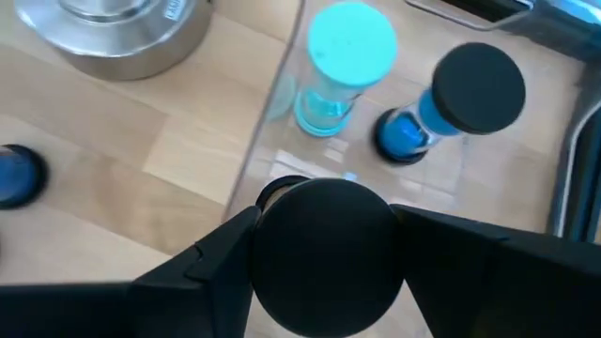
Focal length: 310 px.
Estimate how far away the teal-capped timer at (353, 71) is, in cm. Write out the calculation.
True size: about 3.5 cm
Endpoints: (311, 64), (382, 77)
Apparent size = sqrt((382 - 311)^2 + (77 - 64)^2) = 72 px
Distance from the camera = focal length * true size / apparent size = 310 * 3.5 / 72 = 15.1 cm
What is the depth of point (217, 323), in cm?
6.4
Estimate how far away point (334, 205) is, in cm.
9.3
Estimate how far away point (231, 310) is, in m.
0.07
